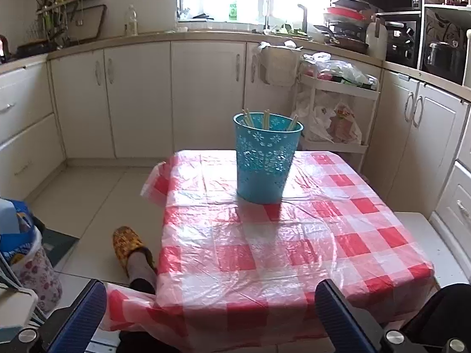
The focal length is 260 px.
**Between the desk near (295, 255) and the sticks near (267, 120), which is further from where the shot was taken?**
the sticks

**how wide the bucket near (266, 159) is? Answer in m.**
0.111 m

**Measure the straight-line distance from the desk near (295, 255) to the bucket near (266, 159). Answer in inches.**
7.1 in

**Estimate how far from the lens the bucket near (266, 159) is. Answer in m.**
0.461 m

